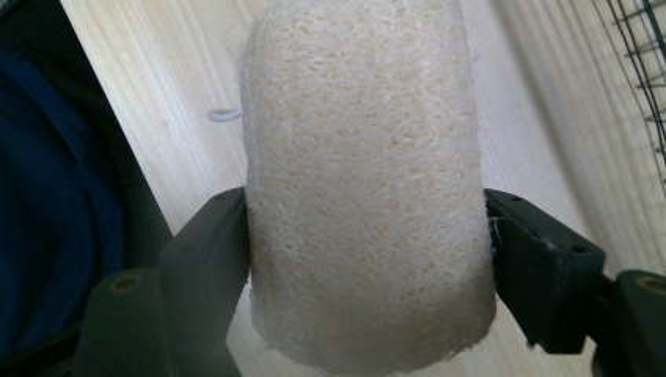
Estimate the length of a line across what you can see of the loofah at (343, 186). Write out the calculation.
Real span ≈ 5.4 cm
Edges: (246, 192), (480, 180)
Apparent span = √((480 - 246)² + (192 - 180)²) = 234 px
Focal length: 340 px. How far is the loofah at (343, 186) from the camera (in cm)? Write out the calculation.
Distance from the camera = focal length · real span / apparent span = 340 · 5.4 / 234 = 7.8 cm
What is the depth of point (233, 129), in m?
0.166
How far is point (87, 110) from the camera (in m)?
0.251
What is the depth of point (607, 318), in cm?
6.3
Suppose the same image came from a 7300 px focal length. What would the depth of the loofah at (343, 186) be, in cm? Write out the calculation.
Distance from the camera = focal length · real span / apparent span = 7300 · 5.4 / 234 = 168.5 cm
